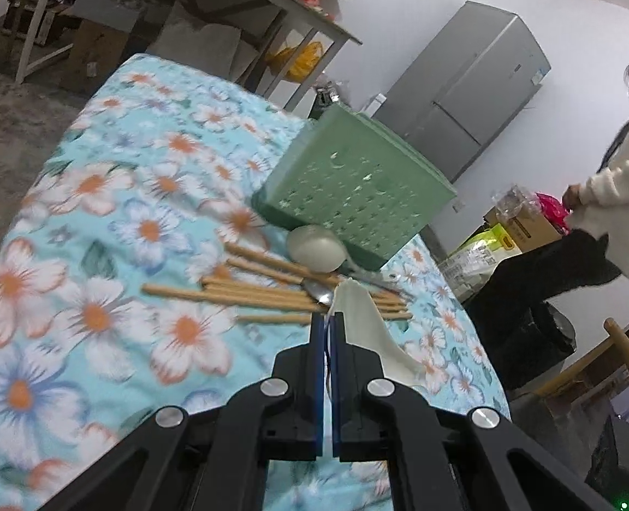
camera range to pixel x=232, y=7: 150.4 centimetres
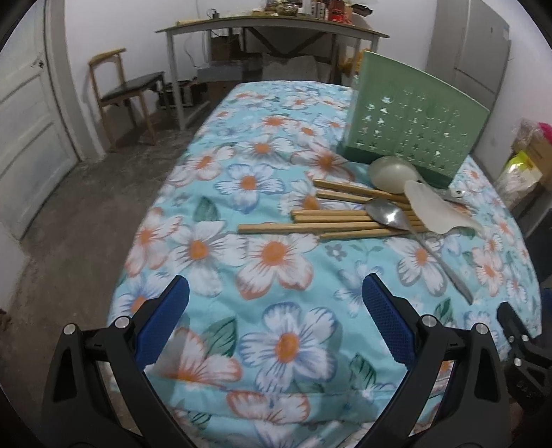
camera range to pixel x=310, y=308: 14.1 centimetres
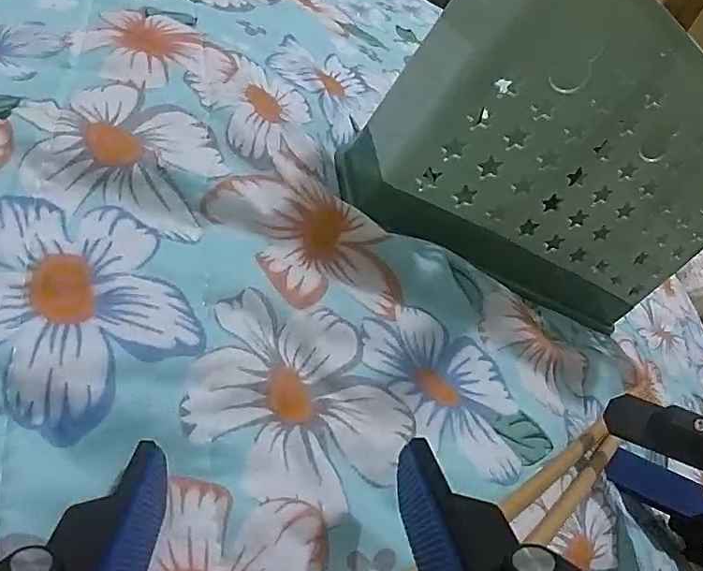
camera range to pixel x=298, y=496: 13.2 centimetres
